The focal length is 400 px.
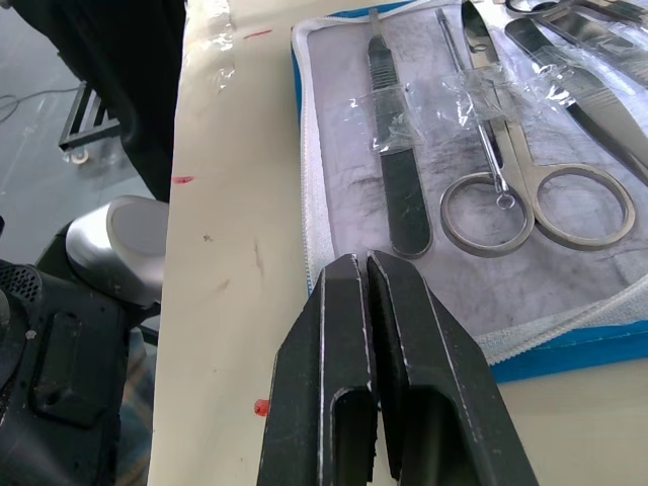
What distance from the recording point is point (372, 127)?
13.2 cm

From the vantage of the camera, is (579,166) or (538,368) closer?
(538,368)

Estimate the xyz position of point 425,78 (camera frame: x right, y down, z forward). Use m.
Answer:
(0.036, -0.057, 0.141)

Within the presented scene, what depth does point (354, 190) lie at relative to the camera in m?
0.11

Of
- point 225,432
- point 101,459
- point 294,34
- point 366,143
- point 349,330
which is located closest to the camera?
point 349,330

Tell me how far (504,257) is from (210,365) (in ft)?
0.26

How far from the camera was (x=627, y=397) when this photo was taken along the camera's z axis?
0.255 feet

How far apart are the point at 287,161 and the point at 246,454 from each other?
0.09 metres

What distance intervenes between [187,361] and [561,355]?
0.294ft

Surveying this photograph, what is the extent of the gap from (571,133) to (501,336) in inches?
2.70

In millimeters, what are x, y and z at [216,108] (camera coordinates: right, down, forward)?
(-47, -57, 173)

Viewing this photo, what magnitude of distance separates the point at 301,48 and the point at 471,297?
122mm

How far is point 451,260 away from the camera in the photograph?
0.10 meters

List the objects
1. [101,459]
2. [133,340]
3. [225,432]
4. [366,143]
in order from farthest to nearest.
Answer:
[133,340] → [101,459] → [366,143] → [225,432]

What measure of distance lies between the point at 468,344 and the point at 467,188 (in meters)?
0.06

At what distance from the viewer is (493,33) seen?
0.15 meters

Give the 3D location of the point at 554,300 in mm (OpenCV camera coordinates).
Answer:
(53, 14, 90)

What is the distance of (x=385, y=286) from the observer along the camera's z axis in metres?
0.08

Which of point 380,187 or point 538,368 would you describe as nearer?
point 538,368

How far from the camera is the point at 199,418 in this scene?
0.10 m

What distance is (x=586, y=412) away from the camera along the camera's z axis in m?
0.08

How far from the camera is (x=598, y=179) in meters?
0.10

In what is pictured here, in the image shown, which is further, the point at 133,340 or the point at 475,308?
the point at 133,340
